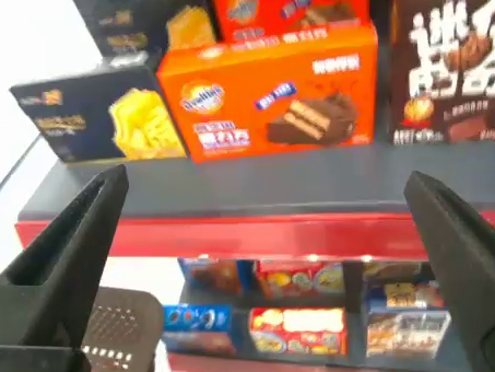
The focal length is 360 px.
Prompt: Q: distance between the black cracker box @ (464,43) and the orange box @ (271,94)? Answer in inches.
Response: Just about 5.5 in.

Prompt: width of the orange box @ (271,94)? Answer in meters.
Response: About 0.102 m, judging by the image.

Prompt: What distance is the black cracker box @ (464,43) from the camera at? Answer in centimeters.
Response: Roughly 24.0 cm.

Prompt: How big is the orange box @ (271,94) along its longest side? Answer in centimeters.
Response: It's 17.3 cm long.

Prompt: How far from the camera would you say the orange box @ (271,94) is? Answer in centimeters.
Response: I'd estimate 29.6 cm.

